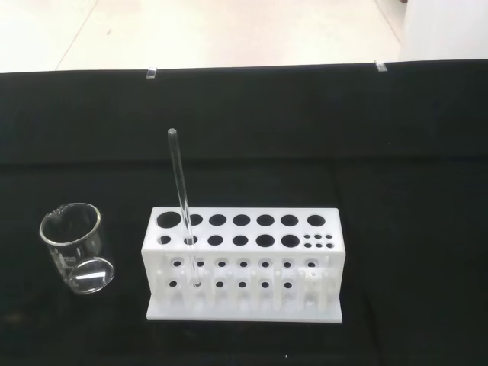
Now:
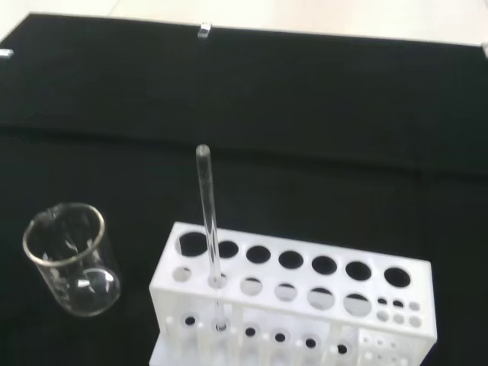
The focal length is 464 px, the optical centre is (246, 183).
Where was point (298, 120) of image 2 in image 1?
[237, 133]
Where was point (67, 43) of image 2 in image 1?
[34, 95]
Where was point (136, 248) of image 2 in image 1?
[122, 241]
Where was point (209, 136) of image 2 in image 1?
[167, 153]
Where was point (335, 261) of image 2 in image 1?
[272, 216]
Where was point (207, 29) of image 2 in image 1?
[154, 71]
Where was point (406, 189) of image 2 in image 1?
[325, 173]
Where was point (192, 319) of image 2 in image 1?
[174, 282]
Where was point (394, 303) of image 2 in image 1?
[315, 236]
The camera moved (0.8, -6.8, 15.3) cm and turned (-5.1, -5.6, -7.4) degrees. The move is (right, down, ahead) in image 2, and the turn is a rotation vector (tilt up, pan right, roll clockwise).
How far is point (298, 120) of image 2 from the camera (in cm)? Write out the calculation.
Match in image 1: (237, 133)
Lens distortion: small
Without the rotation = (237, 133) rotated by (5.1, 5.6, 7.4) degrees = (292, 93)
Shift in y = 93 - 120 = -27 px
Pixels from centre = 93 - 183 = -90 px
Depth = (focal length × move down - pixels from centre × move ahead) / shift = (464 × (-6.8) - (-90) × 15.3) / (-27) = (-3155.2 - (-1377)) / (-27) = -1778.2 / (-27) = 65.9 cm
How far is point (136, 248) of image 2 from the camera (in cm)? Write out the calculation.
Match in image 1: (122, 241)
Lens distortion: small
Without the rotation = (122, 241) rotated by (5.1, 5.6, 7.4) degrees = (166, 186)
Shift in y = 186 - 248 = -62 px
Pixels from centre = 186 - 183 = 3 px
Depth = (focal length × move down - pixels from centre × move ahead) / shift = (464 × (-6.8) - 3 × 15.3) / (-62) = (-3155.2 - 45.9) / (-62) = -3201.1 / (-62) = 51.6 cm
